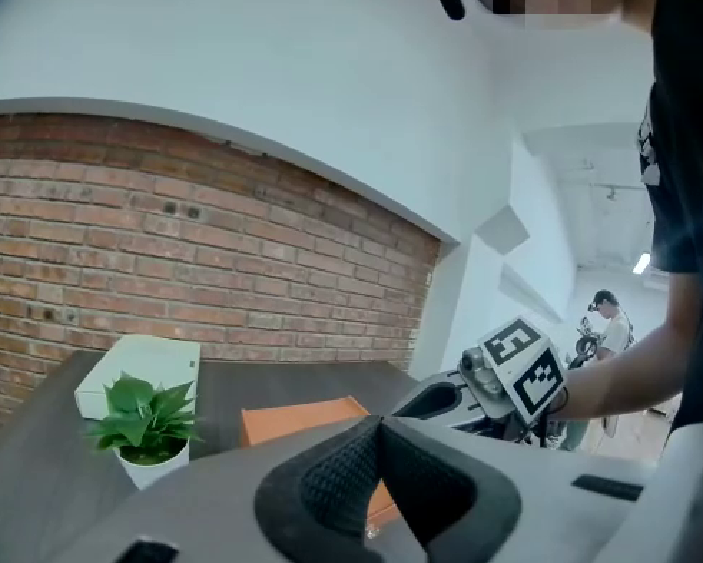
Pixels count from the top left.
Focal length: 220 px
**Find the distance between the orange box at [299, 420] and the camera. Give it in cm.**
About 36.4 cm.

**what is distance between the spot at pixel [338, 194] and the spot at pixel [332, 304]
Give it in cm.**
About 42.8 cm.

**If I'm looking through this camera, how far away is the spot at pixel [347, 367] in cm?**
About 85.0 cm.

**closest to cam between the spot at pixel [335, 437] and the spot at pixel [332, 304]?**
The spot at pixel [335, 437].

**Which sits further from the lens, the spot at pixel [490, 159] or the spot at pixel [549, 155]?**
The spot at pixel [549, 155].

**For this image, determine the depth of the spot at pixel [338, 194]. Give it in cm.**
About 82.0 cm.

